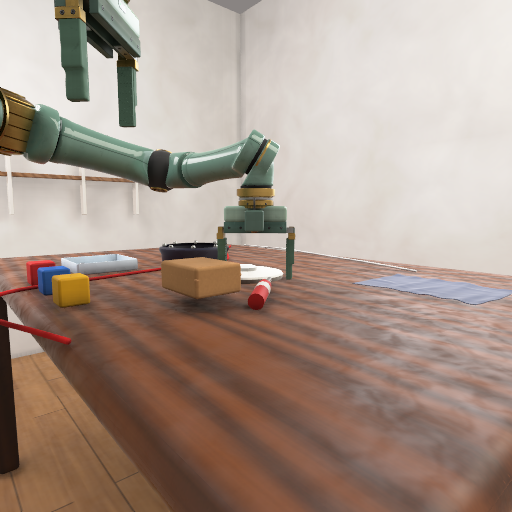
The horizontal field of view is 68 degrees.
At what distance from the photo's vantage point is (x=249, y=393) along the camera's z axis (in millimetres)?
335

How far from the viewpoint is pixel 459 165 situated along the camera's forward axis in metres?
1.950

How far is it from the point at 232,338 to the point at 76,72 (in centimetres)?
34.0

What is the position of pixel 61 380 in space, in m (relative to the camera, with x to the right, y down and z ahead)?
(-1.043, 0.668, 2.020)

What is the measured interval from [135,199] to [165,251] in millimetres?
1765

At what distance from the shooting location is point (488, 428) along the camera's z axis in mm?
281

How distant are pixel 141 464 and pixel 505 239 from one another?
6.633ft

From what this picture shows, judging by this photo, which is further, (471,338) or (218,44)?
(218,44)

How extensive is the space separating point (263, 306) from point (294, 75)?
256.3 centimetres

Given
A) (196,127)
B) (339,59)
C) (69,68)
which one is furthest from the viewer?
(196,127)

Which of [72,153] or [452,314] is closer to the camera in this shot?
[452,314]

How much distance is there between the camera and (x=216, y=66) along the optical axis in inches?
120.81

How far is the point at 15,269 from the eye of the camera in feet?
3.445

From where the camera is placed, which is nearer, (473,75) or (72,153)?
(72,153)

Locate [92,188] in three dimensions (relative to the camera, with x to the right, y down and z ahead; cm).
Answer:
(-110.0, -45.4, 253.4)

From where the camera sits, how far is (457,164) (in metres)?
1.957

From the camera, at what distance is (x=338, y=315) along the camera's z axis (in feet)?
1.923

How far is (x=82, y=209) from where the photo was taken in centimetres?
243.7

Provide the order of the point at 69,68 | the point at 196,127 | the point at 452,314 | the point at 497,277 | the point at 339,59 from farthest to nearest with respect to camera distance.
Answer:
1. the point at 196,127
2. the point at 339,59
3. the point at 497,277
4. the point at 452,314
5. the point at 69,68

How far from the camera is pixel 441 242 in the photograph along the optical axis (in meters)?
2.049

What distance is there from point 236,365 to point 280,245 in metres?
2.634

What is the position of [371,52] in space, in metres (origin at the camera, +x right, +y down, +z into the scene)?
(0.699, -1.232, 2.280)

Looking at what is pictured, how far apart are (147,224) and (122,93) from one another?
2.401 metres
